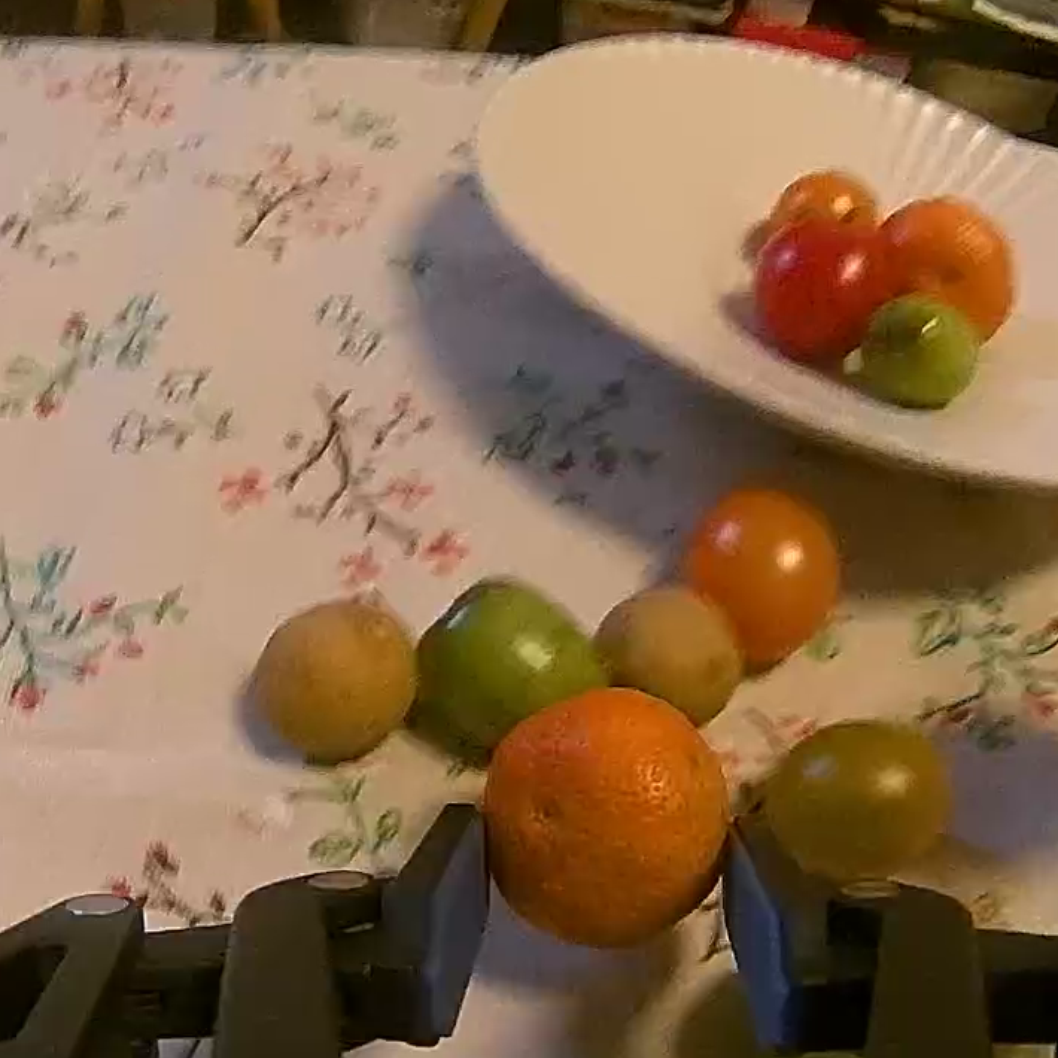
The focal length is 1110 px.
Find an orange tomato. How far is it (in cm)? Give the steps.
Location: (765, 561)
Edge pixels: (719, 501), (815, 632)
Span in pixels = √((815 − 719)² + (632 − 501)²) = 162 px
Real span ≈ 3.1 cm
Distance = focal length × real span ÷ span in pixels = 1110 × 3.1 ÷ 162 = 21.2 cm
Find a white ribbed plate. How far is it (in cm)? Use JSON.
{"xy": [632, 163], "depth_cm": 30.0}
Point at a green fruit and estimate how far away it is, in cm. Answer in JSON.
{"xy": [921, 352], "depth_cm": 24.8}
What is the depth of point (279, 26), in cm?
108.8
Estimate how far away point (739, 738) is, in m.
0.207
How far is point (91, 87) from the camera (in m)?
0.331
